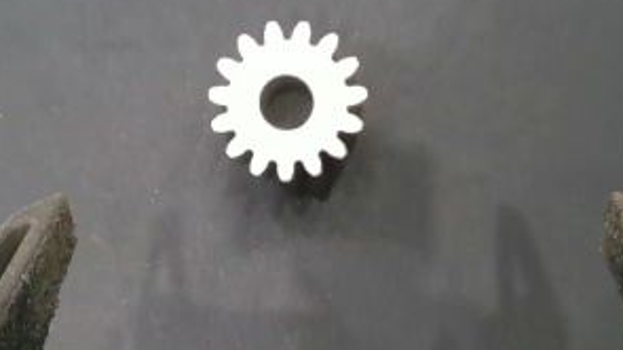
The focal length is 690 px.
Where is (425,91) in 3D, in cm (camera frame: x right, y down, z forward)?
(3.4, -2.5, 21.2)

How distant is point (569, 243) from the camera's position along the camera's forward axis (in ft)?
0.689

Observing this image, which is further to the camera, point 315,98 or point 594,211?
point 594,211

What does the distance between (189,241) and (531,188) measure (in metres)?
0.106

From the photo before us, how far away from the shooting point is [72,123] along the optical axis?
216mm

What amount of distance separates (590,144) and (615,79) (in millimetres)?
20

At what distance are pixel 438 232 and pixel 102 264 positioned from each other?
0.106 metres

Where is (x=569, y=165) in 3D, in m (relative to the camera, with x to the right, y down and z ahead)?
(0.076, -0.002, 0.210)

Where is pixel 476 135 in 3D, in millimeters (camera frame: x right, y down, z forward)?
(49, -11, 211)

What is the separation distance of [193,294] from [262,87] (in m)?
0.071

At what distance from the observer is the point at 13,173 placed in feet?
0.709

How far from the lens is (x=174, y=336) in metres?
0.214

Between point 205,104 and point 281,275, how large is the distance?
5.8 cm

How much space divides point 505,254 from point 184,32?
0.119 meters

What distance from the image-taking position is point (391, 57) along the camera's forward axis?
212 millimetres

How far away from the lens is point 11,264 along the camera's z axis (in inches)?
3.94

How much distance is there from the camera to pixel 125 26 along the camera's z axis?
0.215m

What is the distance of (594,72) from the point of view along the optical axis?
210 millimetres

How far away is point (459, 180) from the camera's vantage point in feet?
0.693

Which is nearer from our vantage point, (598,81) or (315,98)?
(315,98)
